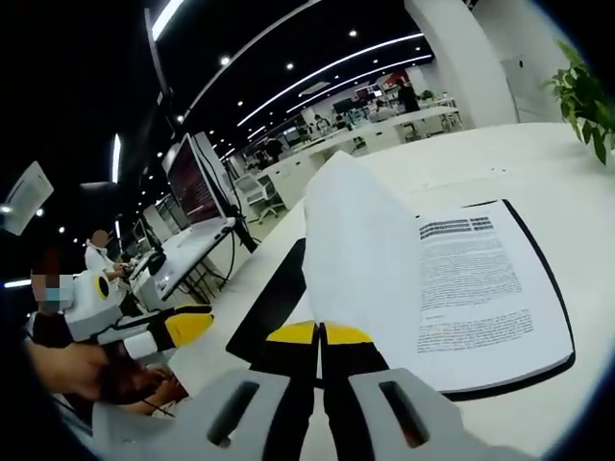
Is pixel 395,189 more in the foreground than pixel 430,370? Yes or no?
No.
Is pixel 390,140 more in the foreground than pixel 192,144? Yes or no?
No.
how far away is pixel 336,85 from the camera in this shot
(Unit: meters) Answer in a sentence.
From where the picture was taken, pixel 336,85 is about 5.068 metres away.
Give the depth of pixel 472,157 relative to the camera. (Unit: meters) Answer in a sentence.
From where the picture was taken, pixel 472,157 is about 0.443 metres away.
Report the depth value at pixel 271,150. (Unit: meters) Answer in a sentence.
The scene depth at pixel 271,150 is 4.849 metres.
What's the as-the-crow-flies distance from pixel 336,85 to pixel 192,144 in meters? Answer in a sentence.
As the crow flies, pixel 336,85 to pixel 192,144 is 6.561 metres.
